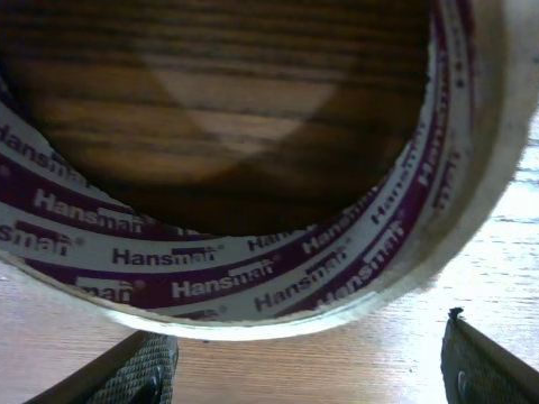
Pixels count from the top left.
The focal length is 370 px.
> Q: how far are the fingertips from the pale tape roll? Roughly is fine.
~4 centimeters
